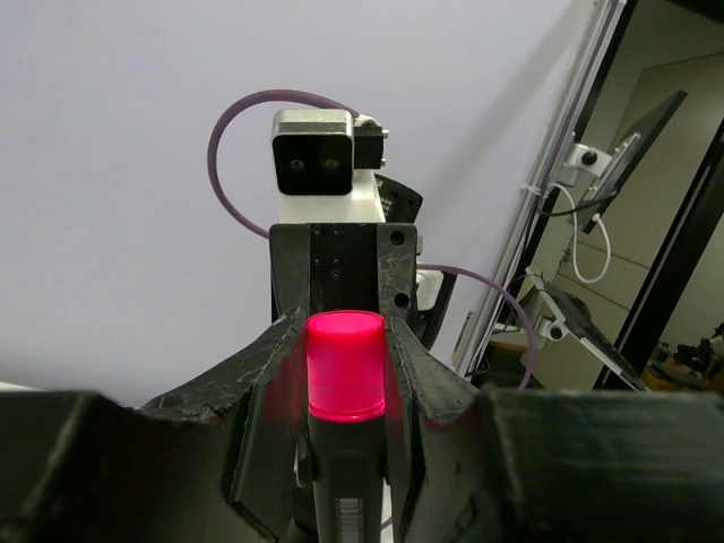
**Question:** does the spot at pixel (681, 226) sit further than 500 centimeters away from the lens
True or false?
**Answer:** false

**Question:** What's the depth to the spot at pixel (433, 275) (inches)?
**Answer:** 21.7 inches.

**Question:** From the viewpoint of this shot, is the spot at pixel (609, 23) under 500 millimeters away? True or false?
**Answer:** false

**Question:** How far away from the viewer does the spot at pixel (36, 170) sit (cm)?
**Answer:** It's about 68.2 centimeters away.

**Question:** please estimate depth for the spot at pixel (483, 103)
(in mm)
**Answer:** Estimated at 695 millimeters.

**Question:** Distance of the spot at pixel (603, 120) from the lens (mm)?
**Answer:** Roughly 3376 millimeters from the viewpoint.

